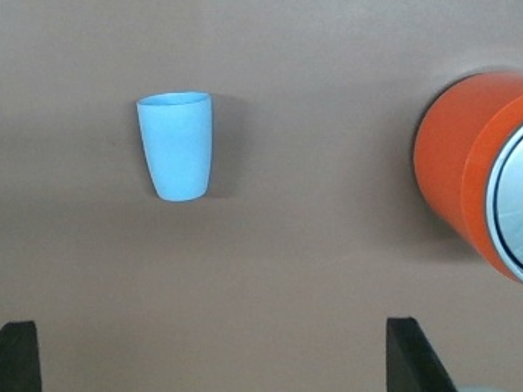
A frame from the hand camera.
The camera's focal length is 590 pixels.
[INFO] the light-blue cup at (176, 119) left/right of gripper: left
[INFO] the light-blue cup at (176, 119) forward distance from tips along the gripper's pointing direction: 430 mm
